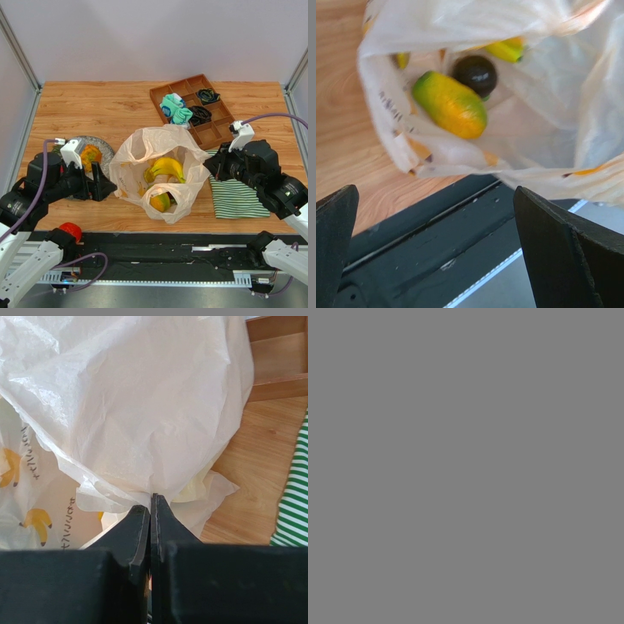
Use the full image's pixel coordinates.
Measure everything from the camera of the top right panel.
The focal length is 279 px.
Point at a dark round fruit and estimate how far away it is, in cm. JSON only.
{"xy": [475, 72], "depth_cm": 34.3}
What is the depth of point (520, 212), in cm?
13.5
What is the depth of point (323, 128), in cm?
33.2
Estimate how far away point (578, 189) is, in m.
0.264
